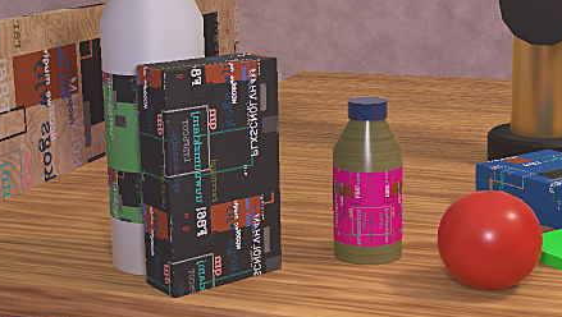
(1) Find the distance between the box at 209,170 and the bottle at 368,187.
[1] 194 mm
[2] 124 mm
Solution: [2] 124 mm
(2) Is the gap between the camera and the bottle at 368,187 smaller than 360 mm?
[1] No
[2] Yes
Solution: [1] No
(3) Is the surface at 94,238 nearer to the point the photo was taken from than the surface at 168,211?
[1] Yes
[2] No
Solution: [2] No
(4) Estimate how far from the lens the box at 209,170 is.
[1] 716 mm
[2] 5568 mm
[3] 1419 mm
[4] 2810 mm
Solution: [1] 716 mm
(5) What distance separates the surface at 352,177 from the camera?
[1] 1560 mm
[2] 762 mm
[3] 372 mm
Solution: [2] 762 mm
